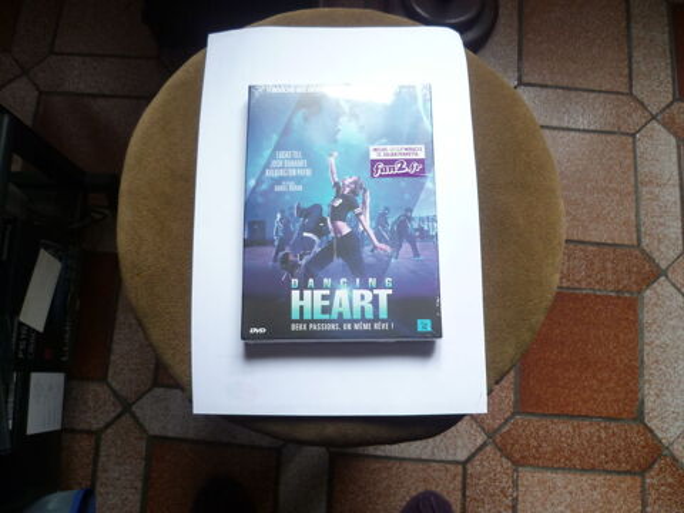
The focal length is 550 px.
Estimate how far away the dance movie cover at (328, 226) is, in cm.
40.7
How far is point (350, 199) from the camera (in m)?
0.399
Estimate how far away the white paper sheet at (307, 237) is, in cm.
41.7
